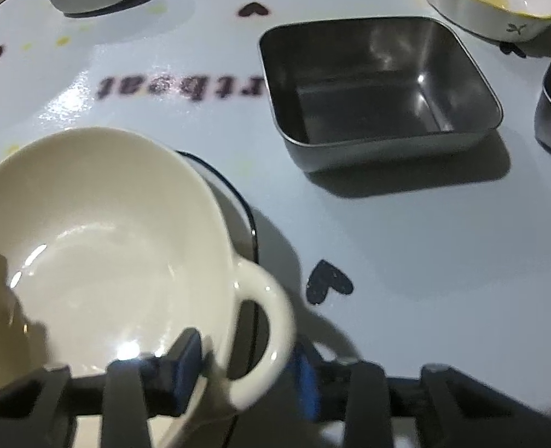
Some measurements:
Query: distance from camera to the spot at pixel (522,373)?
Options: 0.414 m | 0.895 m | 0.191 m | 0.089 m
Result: 0.191 m
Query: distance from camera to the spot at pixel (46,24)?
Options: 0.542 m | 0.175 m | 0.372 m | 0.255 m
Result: 0.372 m
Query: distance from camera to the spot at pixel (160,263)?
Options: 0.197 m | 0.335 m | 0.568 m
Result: 0.197 m
